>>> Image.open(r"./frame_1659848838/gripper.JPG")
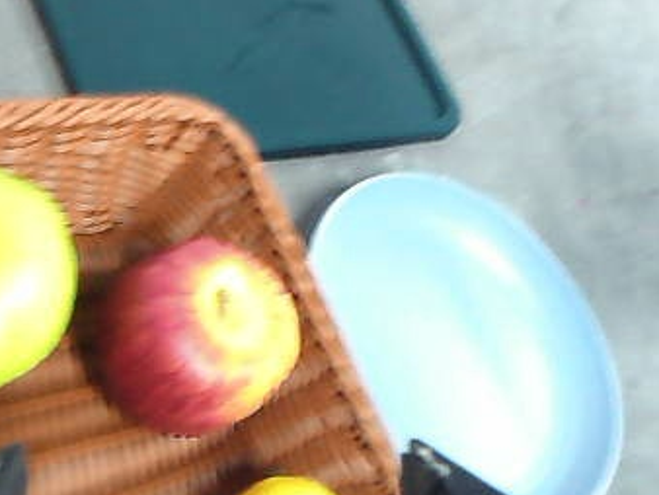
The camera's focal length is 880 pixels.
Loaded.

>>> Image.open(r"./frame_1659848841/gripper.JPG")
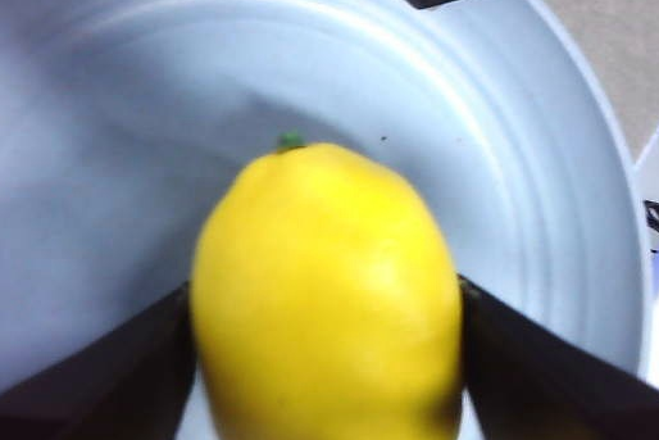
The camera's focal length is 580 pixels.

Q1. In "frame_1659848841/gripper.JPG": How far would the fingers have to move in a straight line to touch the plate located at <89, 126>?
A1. approx. 8.4 cm

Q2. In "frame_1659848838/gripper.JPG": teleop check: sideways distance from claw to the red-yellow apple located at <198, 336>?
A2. left by 0.6 cm

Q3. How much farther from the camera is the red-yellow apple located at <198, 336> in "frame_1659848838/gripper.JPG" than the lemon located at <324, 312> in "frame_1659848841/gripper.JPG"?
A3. 21.0 cm

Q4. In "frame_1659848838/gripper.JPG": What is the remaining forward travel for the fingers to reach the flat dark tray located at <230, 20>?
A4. approx. 42.5 cm

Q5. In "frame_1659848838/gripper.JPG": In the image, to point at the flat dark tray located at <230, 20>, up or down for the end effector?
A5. up

